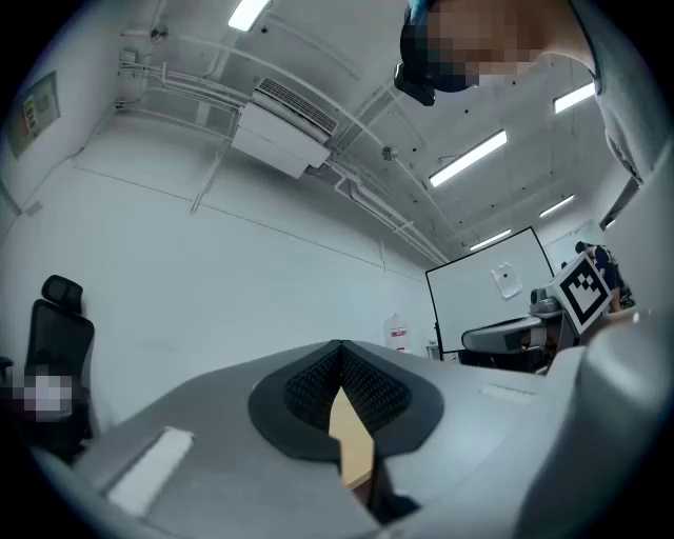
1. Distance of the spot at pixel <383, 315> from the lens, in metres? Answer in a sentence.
Measured from the camera, the spot at pixel <383, 315> is 2.02 m away.
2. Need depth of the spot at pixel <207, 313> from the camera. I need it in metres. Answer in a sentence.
The z-distance from the camera to the spot at pixel <207, 313> is 0.86 m.
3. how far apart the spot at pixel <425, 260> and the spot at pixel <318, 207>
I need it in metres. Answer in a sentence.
The segment joining the spot at pixel <425, 260> and the spot at pixel <318, 207> has a length of 3.49 m.
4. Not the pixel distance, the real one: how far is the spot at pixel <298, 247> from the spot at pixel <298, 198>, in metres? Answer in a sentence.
The 3D distance between the spot at pixel <298, 247> and the spot at pixel <298, 198> comes to 0.70 m.
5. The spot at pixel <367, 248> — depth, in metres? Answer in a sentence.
The spot at pixel <367, 248> is at a depth of 2.33 m.
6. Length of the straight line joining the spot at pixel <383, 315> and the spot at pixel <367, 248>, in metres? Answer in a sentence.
The spot at pixel <383, 315> and the spot at pixel <367, 248> sit about 0.98 m from each other.
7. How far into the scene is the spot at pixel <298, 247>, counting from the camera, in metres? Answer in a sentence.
From the lens, the spot at pixel <298, 247> is about 1.54 m away.
